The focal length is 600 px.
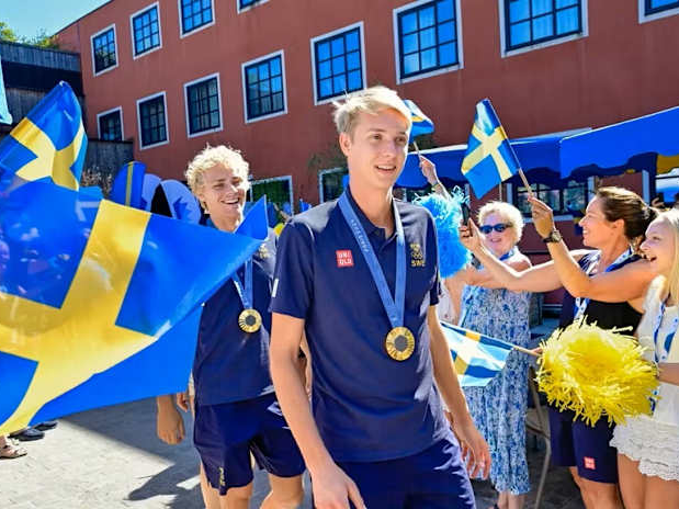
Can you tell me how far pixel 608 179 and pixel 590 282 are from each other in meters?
8.89

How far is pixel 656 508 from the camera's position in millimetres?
2665

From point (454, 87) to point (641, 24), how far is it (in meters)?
3.86

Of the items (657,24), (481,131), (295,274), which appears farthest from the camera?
(657,24)

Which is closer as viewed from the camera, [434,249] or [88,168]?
[434,249]

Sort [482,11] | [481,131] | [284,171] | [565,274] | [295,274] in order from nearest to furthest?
1. [295,274]
2. [565,274]
3. [481,131]
4. [482,11]
5. [284,171]

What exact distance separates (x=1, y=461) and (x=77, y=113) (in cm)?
435

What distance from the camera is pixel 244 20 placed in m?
17.6

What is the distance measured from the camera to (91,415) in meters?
6.59

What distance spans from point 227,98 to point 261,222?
16170 millimetres

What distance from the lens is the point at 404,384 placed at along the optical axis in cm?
202

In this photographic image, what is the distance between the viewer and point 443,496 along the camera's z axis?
6.77ft

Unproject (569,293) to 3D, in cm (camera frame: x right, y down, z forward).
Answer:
(127, 22, 334)

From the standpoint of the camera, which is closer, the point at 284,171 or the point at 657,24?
the point at 657,24

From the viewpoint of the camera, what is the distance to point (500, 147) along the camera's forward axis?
4437 millimetres

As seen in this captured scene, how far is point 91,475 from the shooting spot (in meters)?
4.86

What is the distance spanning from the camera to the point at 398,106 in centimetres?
202

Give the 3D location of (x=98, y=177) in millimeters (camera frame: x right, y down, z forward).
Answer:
(-7599, -2433, 18805)

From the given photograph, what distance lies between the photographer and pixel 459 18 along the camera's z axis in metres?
13.1

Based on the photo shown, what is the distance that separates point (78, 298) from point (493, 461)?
9.10 ft

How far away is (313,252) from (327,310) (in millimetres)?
196

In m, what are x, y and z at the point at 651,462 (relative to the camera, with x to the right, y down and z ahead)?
(1.38, 0.92, 2.68)

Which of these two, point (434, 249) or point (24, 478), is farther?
point (24, 478)
